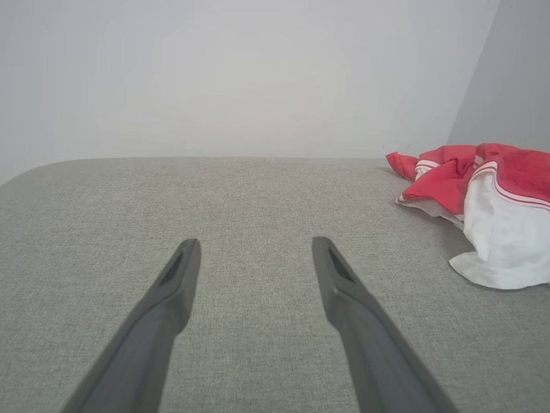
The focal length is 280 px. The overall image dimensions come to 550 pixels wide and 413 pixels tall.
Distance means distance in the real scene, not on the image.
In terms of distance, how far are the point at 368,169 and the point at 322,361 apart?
0.976ft

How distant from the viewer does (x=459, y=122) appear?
2.379 ft

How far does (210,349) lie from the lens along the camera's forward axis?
0.201 metres

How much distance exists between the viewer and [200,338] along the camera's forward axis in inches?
8.13

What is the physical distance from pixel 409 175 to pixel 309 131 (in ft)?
1.087

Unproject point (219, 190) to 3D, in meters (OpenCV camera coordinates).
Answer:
(-0.073, -0.021, 0.363)

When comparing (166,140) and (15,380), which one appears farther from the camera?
(166,140)

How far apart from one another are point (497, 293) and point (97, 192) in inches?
17.77

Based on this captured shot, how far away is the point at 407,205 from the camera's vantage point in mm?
346

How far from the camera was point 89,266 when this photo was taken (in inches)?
9.87

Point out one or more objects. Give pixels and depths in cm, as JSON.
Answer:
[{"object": "garment", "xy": [513, 201], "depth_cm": 27.4}]

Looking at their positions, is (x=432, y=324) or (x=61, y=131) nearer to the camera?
(x=432, y=324)

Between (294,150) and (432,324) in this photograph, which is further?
(294,150)

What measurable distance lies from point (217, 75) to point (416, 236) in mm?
501

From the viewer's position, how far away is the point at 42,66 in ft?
1.705

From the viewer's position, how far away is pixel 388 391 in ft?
0.189

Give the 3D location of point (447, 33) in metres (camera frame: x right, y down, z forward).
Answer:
(0.376, -0.377, 0.609)

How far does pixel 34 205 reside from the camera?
0.333m
